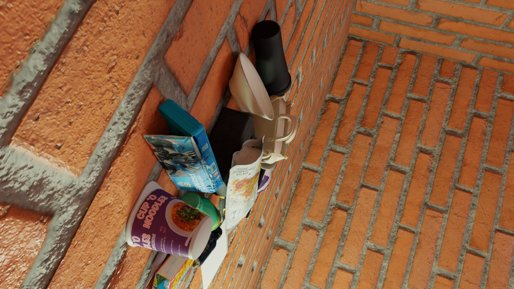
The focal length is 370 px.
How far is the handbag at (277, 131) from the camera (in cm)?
103.2
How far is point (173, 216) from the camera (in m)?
0.62
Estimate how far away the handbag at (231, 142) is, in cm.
95.6
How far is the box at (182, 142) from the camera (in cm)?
70.2
